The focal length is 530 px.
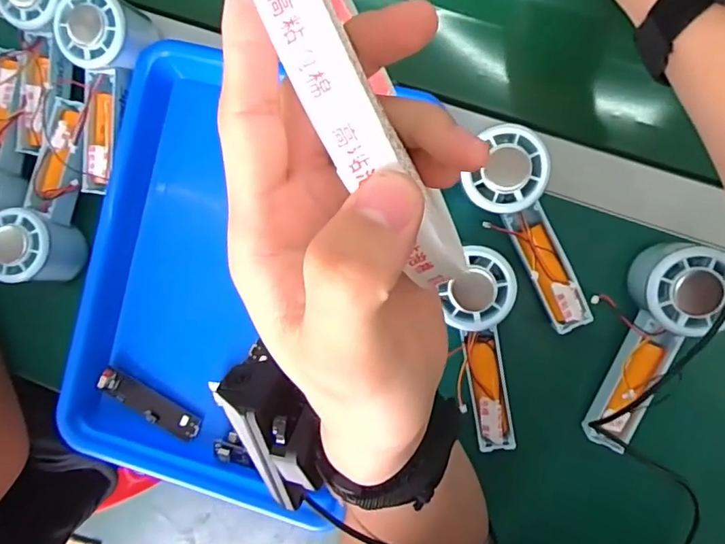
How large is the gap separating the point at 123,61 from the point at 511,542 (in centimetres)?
47.6

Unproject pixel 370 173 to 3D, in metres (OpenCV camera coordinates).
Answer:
(0.002, -0.025, 0.136)

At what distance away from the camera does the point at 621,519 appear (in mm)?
401

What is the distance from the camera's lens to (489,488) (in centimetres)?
40.0

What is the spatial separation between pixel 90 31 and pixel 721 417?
57.7 centimetres

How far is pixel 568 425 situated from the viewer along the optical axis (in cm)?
40.0

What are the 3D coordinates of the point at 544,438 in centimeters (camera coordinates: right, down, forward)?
(13.8, 12.6, 40.2)

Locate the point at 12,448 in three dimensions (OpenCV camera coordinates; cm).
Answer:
(-31.0, 15.6, 47.0)

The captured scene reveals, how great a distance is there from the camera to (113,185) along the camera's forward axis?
16.55 inches

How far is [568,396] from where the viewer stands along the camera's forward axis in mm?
400

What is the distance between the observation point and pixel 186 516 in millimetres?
1223

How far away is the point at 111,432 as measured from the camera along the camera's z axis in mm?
438

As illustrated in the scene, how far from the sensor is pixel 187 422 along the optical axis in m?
0.434

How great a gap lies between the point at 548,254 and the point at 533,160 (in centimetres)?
7.2

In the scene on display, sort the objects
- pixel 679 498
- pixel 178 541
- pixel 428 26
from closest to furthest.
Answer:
pixel 428 26, pixel 679 498, pixel 178 541

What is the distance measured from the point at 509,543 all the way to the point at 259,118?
1.247 feet

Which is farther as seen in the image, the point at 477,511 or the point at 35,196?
the point at 35,196

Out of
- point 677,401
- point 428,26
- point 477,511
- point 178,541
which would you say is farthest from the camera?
point 178,541

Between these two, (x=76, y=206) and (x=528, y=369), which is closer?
(x=528, y=369)

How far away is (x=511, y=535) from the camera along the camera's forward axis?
405 millimetres

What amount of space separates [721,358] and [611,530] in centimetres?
16.2

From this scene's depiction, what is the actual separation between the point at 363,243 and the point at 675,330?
299mm
